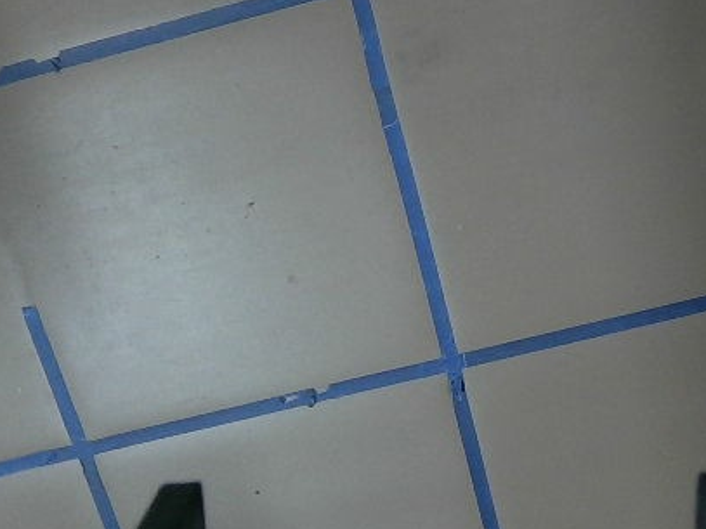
Q: What's the distance from my viewpoint to the point at 653,240? Roughly is fine.
A: approximately 48 centimetres
Q: The point at 294,389: more than 93 centimetres from the lens or not?
A: no
Q: How far away does the point at 155,288 sit from the point where this was shot? Roughly is fine.
A: approximately 50 centimetres
Q: i need the depth for the point at 673,252
Roughly is fine.
A: approximately 48 centimetres
